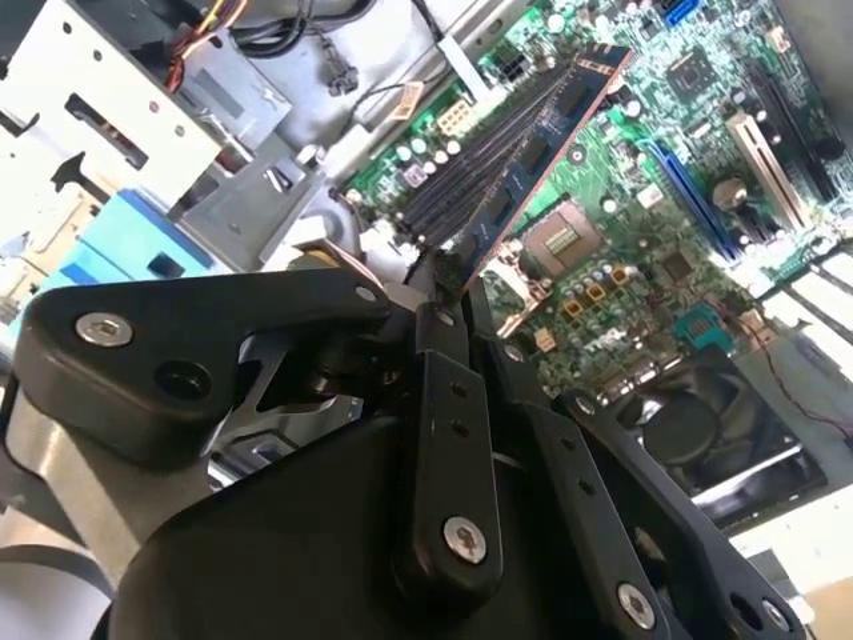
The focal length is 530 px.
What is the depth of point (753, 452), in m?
0.259
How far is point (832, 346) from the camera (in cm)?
30.3
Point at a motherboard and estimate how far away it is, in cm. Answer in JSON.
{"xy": [700, 190], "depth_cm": 32.5}
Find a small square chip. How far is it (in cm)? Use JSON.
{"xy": [691, 76], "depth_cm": 29.3}
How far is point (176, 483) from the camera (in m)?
0.068
